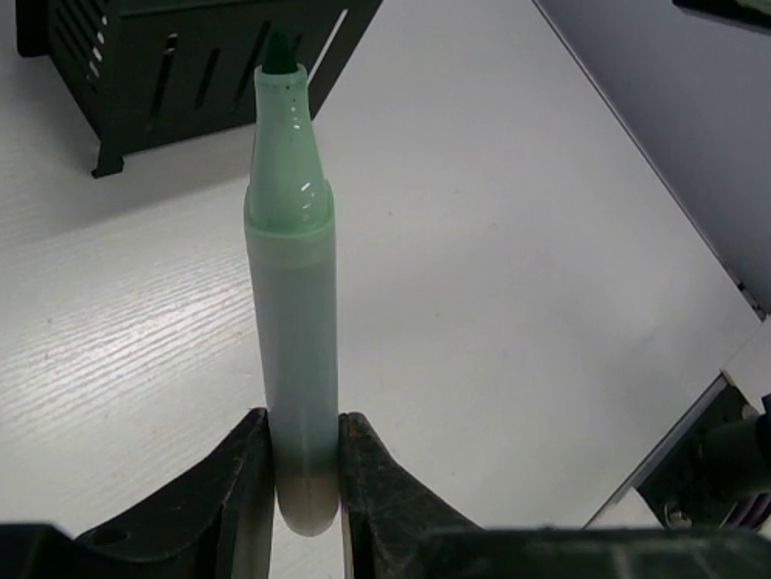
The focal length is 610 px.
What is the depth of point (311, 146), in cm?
8.9
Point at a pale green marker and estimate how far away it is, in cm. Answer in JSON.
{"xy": [287, 201], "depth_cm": 8.8}
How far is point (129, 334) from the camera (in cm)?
36.2
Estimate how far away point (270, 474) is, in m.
0.100
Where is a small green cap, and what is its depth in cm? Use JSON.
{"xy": [281, 56], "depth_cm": 8.3}
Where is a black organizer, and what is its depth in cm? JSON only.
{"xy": [157, 53], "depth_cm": 31.8}
